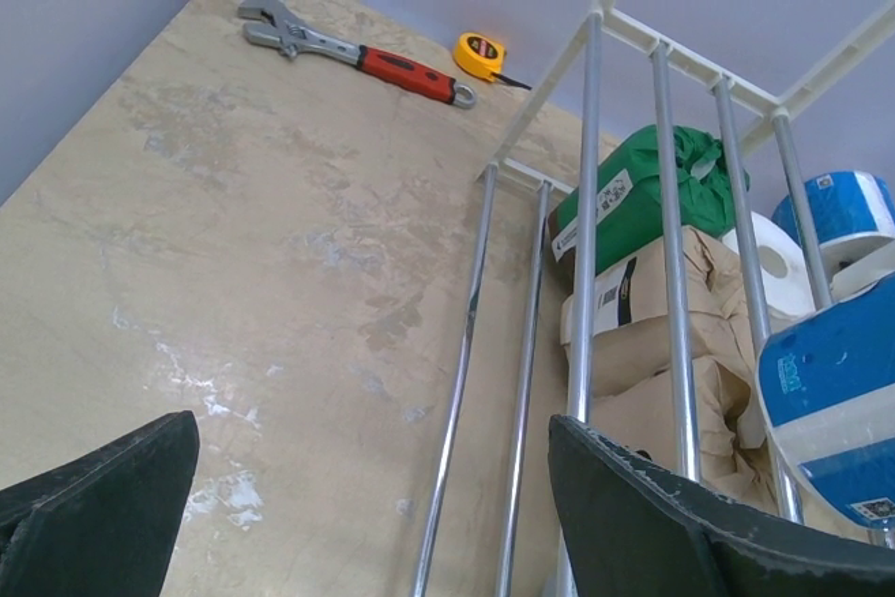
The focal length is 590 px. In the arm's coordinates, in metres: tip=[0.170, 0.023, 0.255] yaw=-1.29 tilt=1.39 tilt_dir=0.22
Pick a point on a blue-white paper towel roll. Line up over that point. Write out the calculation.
Blue-white paper towel roll: pixel (862, 371)
Spot straight below the gripper: (247, 573)
Offset right in the image ≈ 0.222 m
Offset up in the image ≈ 0.058 m
Image right, in the arm's axes = (cos(yaw), sin(yaw)) = (cos(-1.29), sin(-1.29)) = (0.277, -0.961)
Image up, in the arm's axes = (-sin(yaw), cos(yaw)) = (0.961, 0.277)
Move = offset right × image right + offset up × image up = 0.222 × (0.277, -0.961) + 0.058 × (0.961, 0.277) = (0.117, -0.197) m
New position = tip + move = (0.170, 0.023) + (0.117, -0.197) = (0.287, -0.174) m
Distance to move = √(0.117² + (-0.197)²) = 0.229 m
Lined up before moving (within 0.02 m)? 0.229 ≥ 0.02, so no
